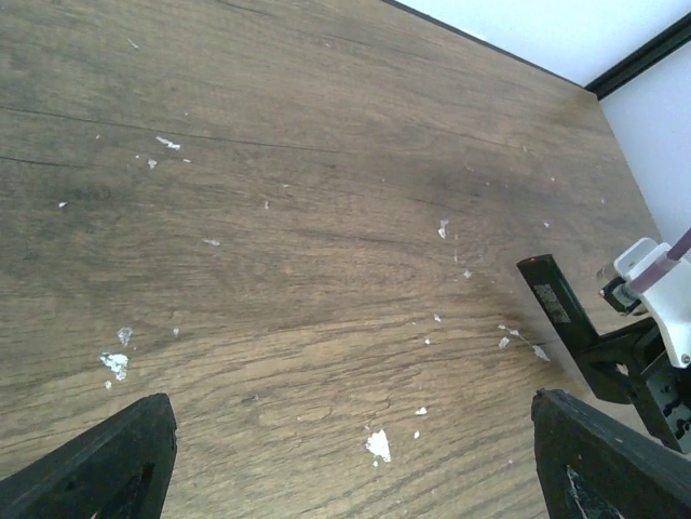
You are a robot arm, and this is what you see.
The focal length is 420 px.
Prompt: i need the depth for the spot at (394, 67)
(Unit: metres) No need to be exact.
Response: ~0.44 meters

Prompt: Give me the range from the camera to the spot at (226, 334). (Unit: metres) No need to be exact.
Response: ~0.24 meters

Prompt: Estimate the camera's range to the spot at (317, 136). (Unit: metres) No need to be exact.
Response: ~0.34 meters

